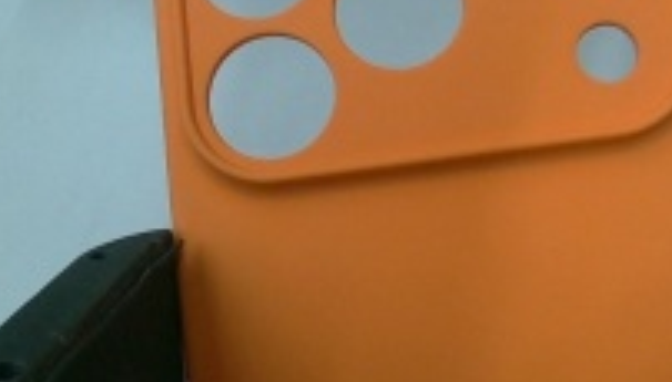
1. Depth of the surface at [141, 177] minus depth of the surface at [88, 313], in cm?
19.6 cm
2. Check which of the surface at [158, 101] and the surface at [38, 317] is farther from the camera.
the surface at [158, 101]
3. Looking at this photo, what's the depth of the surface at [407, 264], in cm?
8.5 cm
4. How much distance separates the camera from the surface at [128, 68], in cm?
29.9 cm
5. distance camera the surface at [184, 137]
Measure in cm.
9.1 cm
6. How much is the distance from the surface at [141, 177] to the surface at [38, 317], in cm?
20.1 cm
